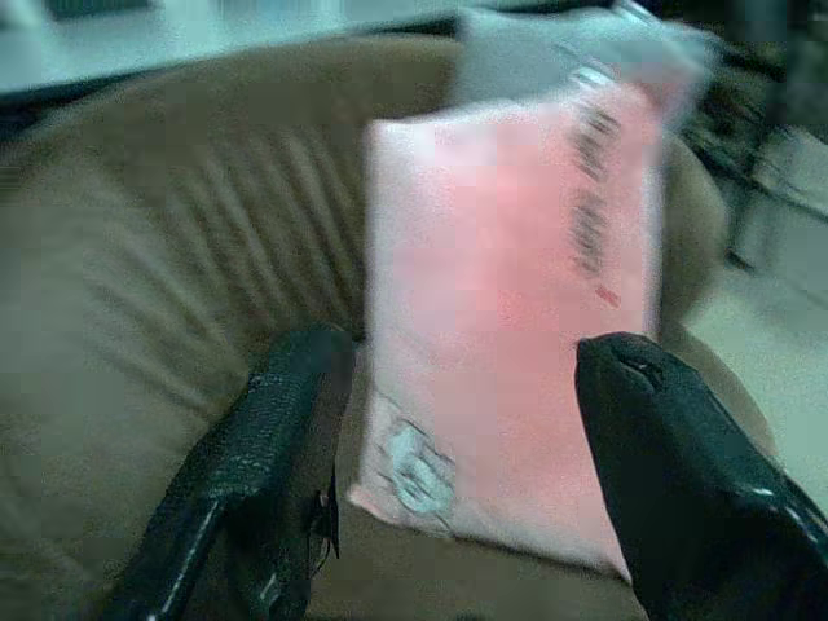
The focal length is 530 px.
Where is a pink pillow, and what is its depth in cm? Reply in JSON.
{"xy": [505, 298], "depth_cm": 42.4}
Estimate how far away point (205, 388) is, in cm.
58.7
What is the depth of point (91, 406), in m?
0.449
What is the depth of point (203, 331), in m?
0.585
